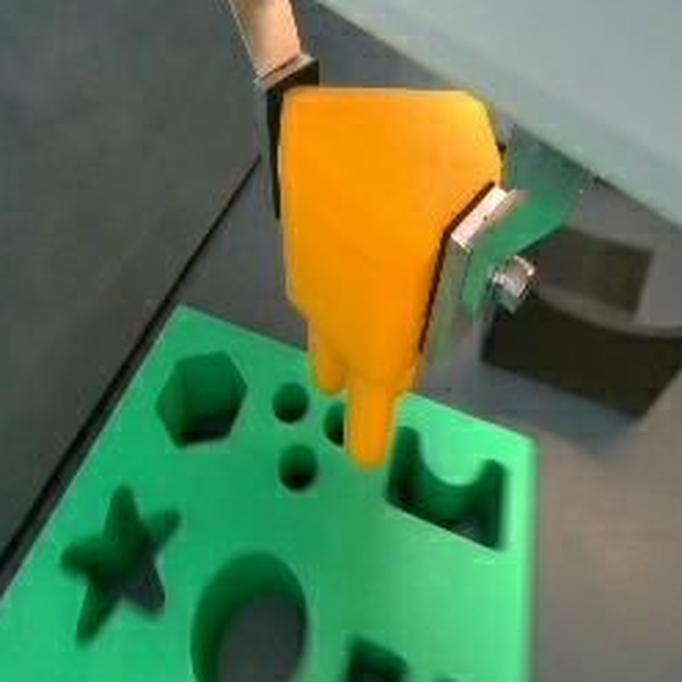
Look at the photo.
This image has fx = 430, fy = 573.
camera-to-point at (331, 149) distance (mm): 129
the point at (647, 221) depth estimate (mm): 429
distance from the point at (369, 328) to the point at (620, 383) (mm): 250
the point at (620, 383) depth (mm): 303
